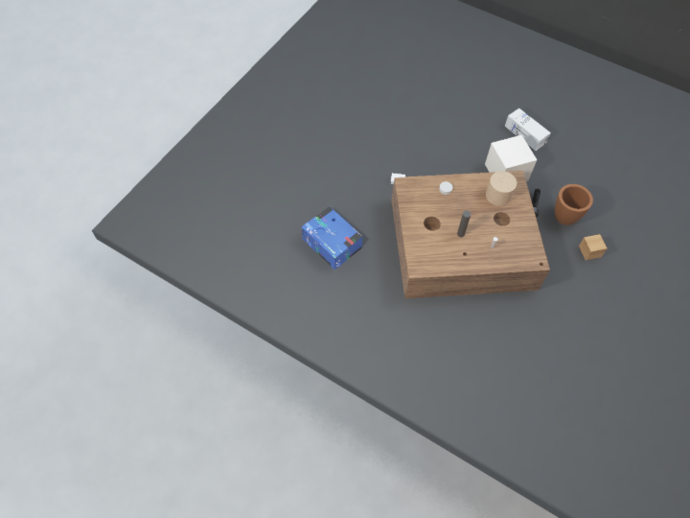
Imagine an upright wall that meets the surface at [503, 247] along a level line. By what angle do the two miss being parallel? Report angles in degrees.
90 degrees

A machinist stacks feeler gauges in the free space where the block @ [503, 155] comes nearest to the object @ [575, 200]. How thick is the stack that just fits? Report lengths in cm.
6.2 cm

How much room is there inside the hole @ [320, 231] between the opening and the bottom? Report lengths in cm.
0.4 cm

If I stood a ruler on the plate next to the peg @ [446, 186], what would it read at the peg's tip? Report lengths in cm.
0.7 cm

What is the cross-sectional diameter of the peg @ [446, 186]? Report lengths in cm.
2.0 cm

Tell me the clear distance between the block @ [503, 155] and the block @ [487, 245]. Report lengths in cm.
1.2 cm

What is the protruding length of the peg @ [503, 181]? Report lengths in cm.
3.5 cm

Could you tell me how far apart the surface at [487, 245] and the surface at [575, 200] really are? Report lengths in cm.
20.1 cm

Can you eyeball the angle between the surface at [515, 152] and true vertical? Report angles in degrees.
90 degrees

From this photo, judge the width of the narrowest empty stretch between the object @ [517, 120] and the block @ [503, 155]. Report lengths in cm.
3.8 cm

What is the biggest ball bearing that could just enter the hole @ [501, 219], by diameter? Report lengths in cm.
2.6 cm

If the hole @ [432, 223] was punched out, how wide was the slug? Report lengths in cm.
2.6 cm

